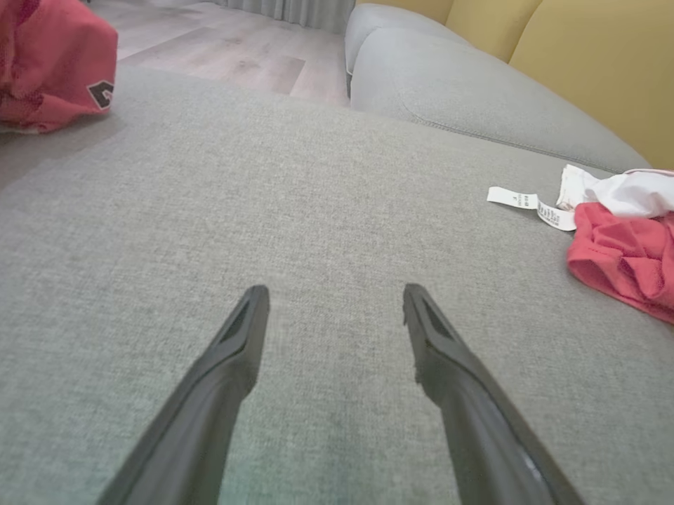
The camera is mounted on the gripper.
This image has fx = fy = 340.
Measured in 3D, the distance from the garment at 650,266 to the spot at pixel 594,485 is 15 centimeters.
The spot at pixel 529,331 appears at a camera distance of 17 centimeters.
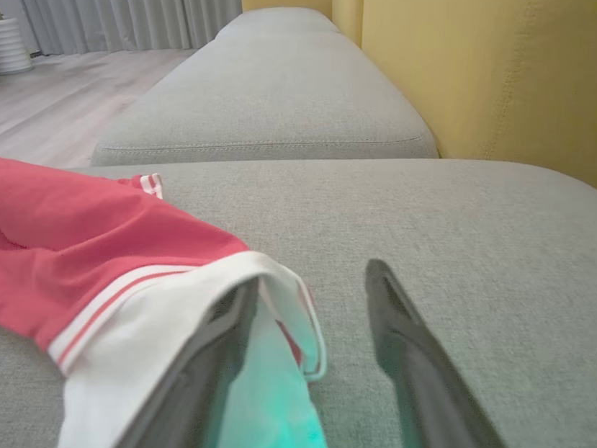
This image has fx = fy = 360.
Measured in 3D, the distance from the spot at pixel 153,10 to the yellow backrest at 530,64 is 364 centimeters.
The yellow backrest at 530,64 appears at a camera distance of 43 centimeters.
